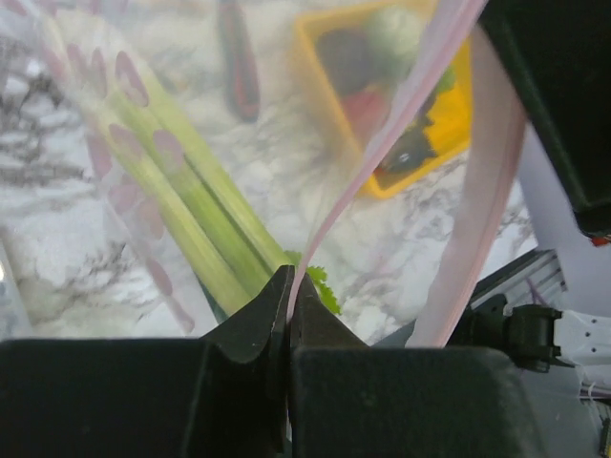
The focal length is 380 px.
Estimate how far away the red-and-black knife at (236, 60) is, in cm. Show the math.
True span ≈ 3.8 cm
Endpoints: (225, 62), (254, 58)
Span in the image = √((254 − 225)² + (62 − 58)²) = 29 px
Depth = focal length × true span ÷ span in the image = 380 × 3.8 ÷ 29 = 49.8 cm
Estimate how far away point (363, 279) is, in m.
0.515
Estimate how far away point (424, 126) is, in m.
0.619
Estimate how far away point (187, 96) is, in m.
0.421
